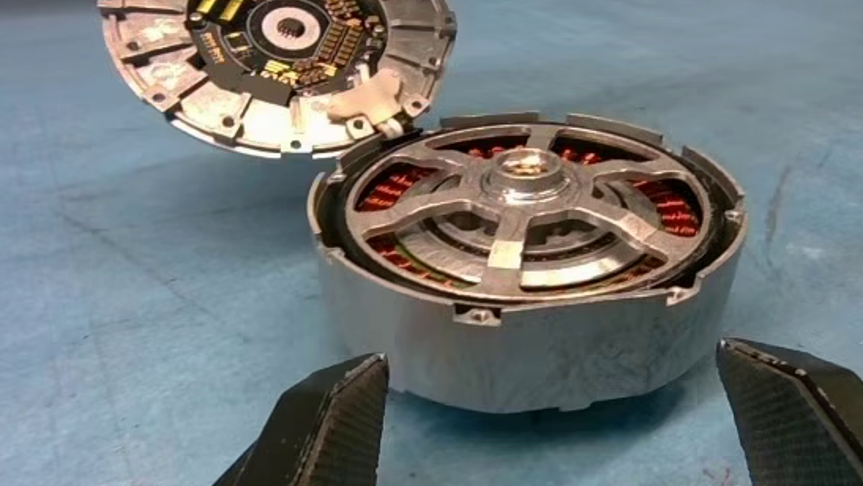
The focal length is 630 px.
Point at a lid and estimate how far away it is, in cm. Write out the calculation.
Location: (280, 27)
Edges: (104, 29), (455, 29)
Apparent span = 455 - 104 = 351 px
Real span ≈ 9.2 cm
Depth = focal length · real span / apparent span = 630 · 9.2 / 351 = 16.5 cm
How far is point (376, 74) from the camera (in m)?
0.174
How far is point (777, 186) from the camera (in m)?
0.212
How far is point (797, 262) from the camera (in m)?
0.178
